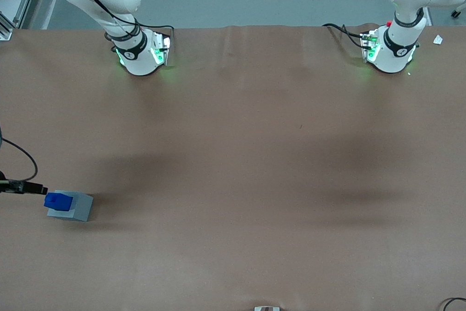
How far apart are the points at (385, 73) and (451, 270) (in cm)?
78.0
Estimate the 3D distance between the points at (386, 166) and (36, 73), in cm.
149.7
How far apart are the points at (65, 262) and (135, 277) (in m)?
0.250
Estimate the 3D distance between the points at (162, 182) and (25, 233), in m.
0.496
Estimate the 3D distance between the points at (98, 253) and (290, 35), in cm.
114.6
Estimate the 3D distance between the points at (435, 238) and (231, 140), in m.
0.801
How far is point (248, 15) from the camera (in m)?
2.451
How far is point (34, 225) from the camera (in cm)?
107.7
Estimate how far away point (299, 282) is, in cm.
99.5
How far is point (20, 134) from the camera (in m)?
1.202
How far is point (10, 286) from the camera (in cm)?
100.3
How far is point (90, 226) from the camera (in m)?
1.072
